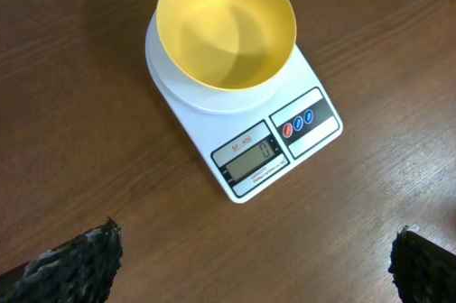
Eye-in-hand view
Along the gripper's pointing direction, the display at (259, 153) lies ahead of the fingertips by 201 mm.
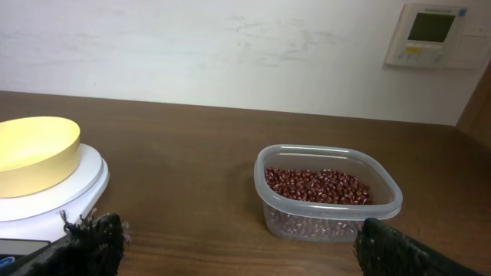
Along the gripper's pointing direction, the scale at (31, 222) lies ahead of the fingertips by 127 mm.
